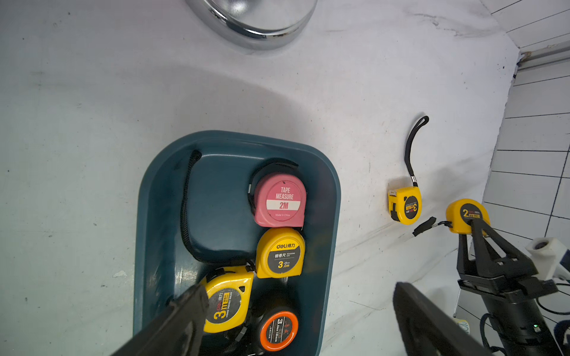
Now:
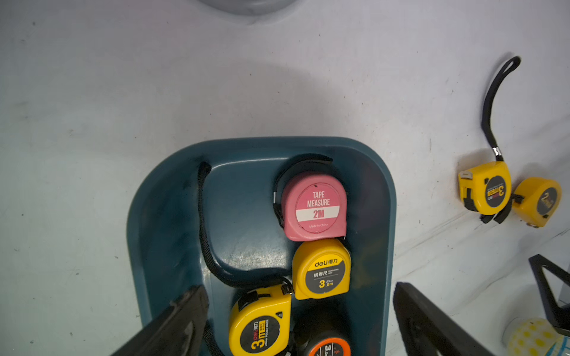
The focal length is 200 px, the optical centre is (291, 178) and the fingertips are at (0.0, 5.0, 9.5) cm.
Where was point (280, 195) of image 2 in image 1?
[254, 187]
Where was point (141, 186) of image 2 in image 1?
[151, 164]
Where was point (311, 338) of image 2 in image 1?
[267, 311]
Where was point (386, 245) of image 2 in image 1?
[331, 236]
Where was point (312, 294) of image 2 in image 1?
[272, 273]
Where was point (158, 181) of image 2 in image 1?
[164, 160]
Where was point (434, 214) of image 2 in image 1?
[370, 221]
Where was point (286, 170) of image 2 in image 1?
[261, 167]
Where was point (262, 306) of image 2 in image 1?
[228, 279]
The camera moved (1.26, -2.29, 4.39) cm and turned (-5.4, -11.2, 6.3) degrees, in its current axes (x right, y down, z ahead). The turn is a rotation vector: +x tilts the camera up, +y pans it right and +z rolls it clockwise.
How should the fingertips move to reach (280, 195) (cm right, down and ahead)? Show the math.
Same point in image 1: (254, 187)
Lens distortion: small
Corrected for the turn = (254, 187) rotated by (5.4, 11.2, -6.3) degrees = (294, 170)
Disparity in y = 170 - 195 = -25 px
Pixels from centre = 170 - 178 = -8 px
Depth = (focal length * move down - pixels from centre * move ahead) / disparity = (200 * (-2.29) - (-8) * 4.39) / (-25) = (-458 - (-35.12)) / (-25) = -422.88 / (-25) = 16.9 cm
Right of the camera = (x - centre x) * depth / focal length = (280 - 291) * 16.9 / 200 = -0.9 cm
Down from the camera = (y - centre y) * depth / focal length = (195 - 178) * 16.9 / 200 = 1.4 cm
Offset = (right, down, depth) - fingertips = (-0.9, 1.4, 16.9) - (0.0, 5.0, 9.5) = (-0.9, -3.6, 7.4) cm
Is that point where the fingertips would close? no
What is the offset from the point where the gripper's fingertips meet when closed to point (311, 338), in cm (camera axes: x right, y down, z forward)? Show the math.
Same point in image 1: (267, 311)
Lens distortion: small
Corrected for the turn = (267, 311) rotated by (5.4, 11.2, -6.3) degrees = (319, 285)
Disparity in y = 285 - 338 = -53 px
Pixels from centre = 285 - 178 = 107 px
Depth = (focal length * move down - pixels from centre * move ahead) / disparity = (200 * (-2.29) - 107 * 4.39) / (-53) = (-458 - 469.73) / (-53) = -927.73 / (-53) = 17.5 cm
Right of the camera ≈ 1.7 cm
Down from the camera ≈ 13.1 cm
Offset = (right, down, depth) - fingertips = (1.7, 13.1, 17.5) - (0.0, 5.0, 9.5) = (1.7, 8.1, 8.0) cm
Is that point where the fingertips would close? no
